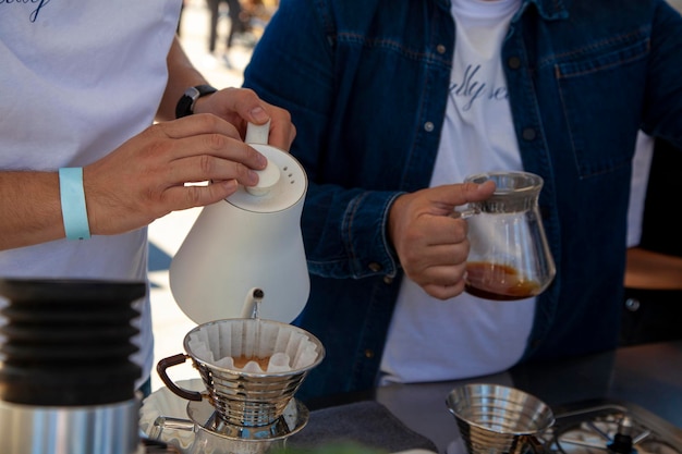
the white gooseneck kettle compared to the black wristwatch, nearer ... the white gooseneck kettle
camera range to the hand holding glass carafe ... 137 cm
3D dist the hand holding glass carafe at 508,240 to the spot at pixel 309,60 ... 33 cm
